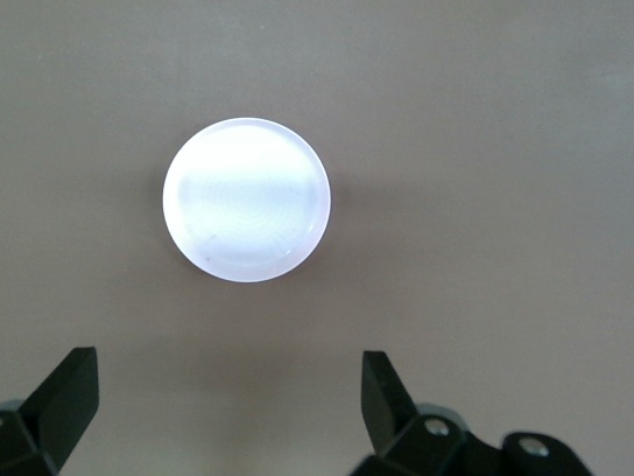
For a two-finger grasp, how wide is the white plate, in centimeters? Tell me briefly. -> Somewhere near 18.5 cm.
